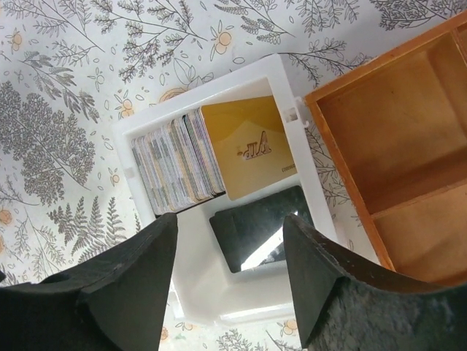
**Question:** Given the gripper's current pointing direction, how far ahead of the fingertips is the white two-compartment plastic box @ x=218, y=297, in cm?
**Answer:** Around 1.1 cm forward.

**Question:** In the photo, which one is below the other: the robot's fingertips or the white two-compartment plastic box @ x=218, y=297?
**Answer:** The white two-compartment plastic box @ x=218, y=297 appears below the robot's fingertips in the photo.

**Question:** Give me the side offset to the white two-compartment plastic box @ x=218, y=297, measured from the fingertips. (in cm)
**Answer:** 1.0 cm left.

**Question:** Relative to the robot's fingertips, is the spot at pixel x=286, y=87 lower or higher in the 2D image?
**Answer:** The spot at pixel x=286, y=87 is higher in the 2D image.

